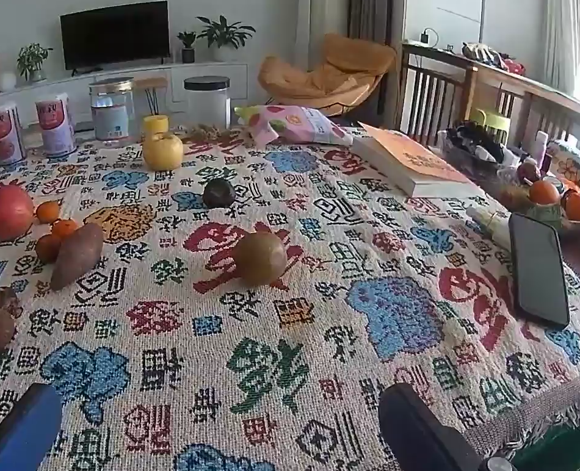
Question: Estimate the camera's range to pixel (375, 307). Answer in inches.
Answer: about 12.7 in

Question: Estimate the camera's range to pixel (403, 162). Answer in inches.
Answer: about 21.7 in

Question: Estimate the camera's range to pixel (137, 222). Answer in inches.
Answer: about 16.2 in

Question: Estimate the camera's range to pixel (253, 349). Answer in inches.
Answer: about 10.7 in

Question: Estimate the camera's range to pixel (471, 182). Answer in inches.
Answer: about 22.4 in

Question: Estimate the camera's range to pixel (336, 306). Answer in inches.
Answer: about 12.6 in

